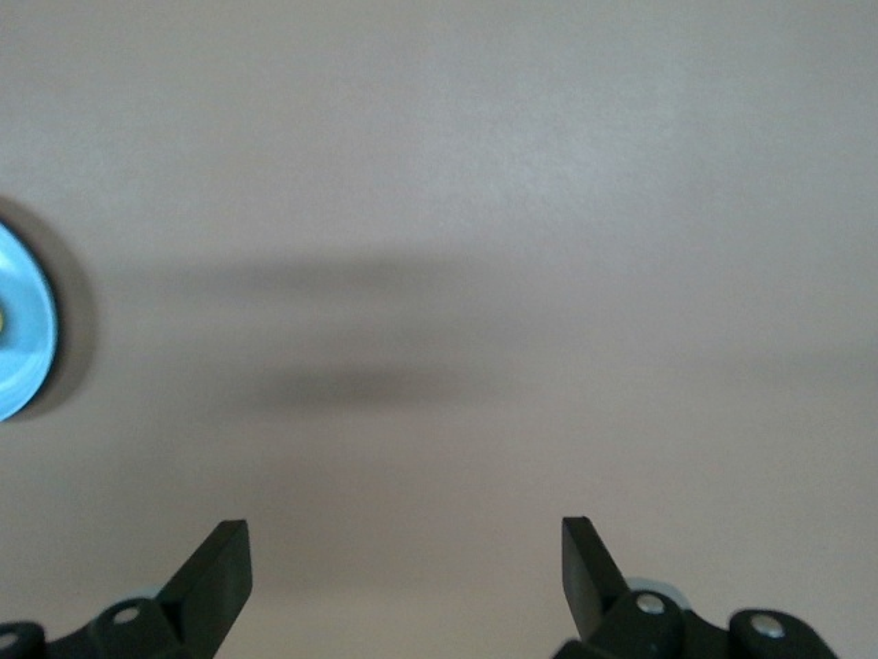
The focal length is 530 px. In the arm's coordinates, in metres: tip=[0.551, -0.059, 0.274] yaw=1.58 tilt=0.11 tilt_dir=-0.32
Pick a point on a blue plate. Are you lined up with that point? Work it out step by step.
Blue plate: pixel (29, 330)
Spot straight below the gripper: (437, 330)
Offset right in the image ≈ -0.340 m
Offset up in the image ≈ 0.004 m
Image right, in the arm's axes = (cos(yaw), sin(yaw)) = (cos(1.58), sin(1.58)) = (-0.009, 1.000)
Image up, in the arm's axes = (-sin(yaw), cos(yaw)) = (-1.000, -0.009)
Move = offset right × image right + offset up × image up = -0.340 × (-0.009, 1.000) + 0.004 × (-1.000, -0.009) = (-0.001, -0.340) m
Target = tip + move = (0.551, -0.059) + (-0.001, -0.340) = (0.550, -0.399) m
Distance to move = √((-0.001)² + (-0.340)²) = 0.340 m
Lined up (within 0.02 m)? 0.340 ≥ 0.02, so no
